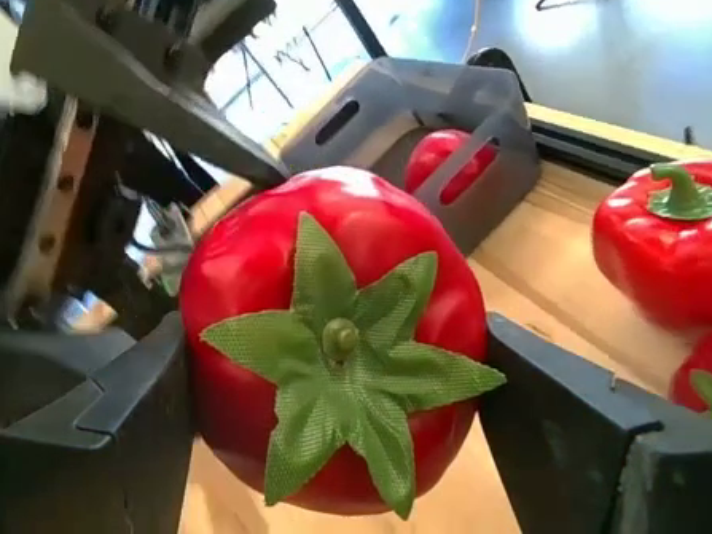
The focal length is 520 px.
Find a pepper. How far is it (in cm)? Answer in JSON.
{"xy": [695, 231], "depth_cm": 22.1}
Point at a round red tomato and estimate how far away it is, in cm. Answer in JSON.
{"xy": [379, 225], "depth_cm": 9.1}
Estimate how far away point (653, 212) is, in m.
0.24
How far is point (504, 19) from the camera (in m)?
2.35
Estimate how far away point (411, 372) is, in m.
0.09
